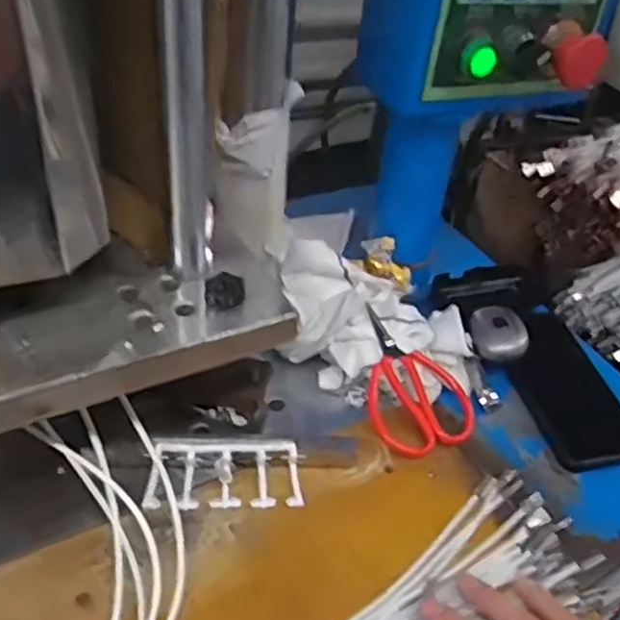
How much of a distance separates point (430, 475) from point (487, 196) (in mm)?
1397

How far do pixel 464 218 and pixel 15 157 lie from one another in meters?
1.524

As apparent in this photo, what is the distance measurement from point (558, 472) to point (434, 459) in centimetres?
9.1

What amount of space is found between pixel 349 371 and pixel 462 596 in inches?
7.58

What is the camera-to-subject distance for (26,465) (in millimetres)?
448

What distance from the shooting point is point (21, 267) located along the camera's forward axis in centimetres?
35.2

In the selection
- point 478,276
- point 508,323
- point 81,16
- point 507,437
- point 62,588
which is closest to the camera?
point 81,16

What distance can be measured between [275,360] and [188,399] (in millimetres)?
87

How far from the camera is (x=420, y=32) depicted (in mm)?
454

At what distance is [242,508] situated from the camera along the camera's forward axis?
444mm

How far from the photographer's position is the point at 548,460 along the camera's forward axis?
1.595ft

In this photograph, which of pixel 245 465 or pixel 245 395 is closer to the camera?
pixel 245 465

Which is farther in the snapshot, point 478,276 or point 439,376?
point 478,276

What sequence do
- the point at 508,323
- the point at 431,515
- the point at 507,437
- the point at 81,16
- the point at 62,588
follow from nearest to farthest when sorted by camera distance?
the point at 81,16
the point at 62,588
the point at 431,515
the point at 507,437
the point at 508,323

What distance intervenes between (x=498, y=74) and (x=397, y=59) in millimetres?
71

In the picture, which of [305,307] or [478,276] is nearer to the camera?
[305,307]

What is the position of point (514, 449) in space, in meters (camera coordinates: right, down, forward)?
(0.153, 0.104, 0.495)

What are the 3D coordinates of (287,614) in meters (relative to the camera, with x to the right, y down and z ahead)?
(-0.012, 0.179, 0.398)

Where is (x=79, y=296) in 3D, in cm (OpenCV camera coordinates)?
(-13.3, -0.7, 41.6)

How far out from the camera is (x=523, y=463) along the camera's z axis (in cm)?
48.7

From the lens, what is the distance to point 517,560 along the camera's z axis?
41.9 cm

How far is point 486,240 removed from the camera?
180.8 centimetres

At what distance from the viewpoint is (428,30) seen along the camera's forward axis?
1.472 feet
